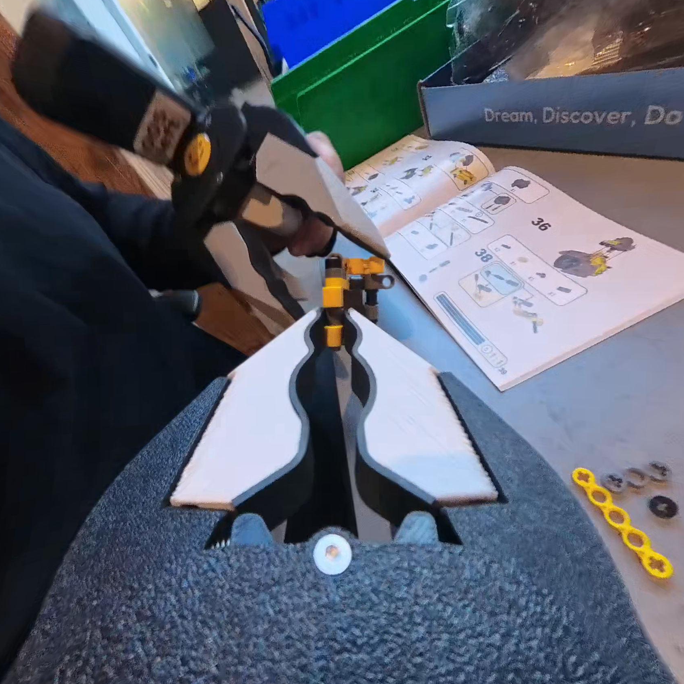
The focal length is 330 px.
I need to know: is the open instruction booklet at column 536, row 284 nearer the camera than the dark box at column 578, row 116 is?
yep
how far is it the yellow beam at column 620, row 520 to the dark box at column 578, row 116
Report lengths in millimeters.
About 283 millimeters, straight-line.
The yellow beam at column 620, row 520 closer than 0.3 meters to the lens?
yep
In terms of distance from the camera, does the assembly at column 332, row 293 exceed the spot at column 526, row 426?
nope
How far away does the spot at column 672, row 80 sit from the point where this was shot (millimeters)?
Around 205 millimeters.
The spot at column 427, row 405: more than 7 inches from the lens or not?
nope
